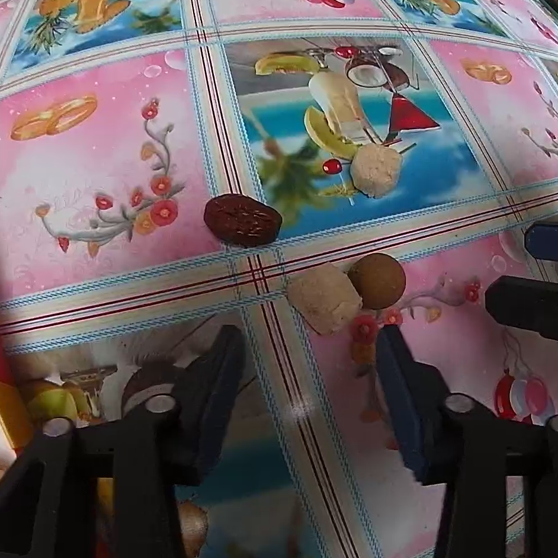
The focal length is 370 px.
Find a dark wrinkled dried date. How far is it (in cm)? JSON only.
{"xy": [243, 221], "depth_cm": 13.4}
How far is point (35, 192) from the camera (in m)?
0.134
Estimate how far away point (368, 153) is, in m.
0.159
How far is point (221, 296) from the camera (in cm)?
13.5
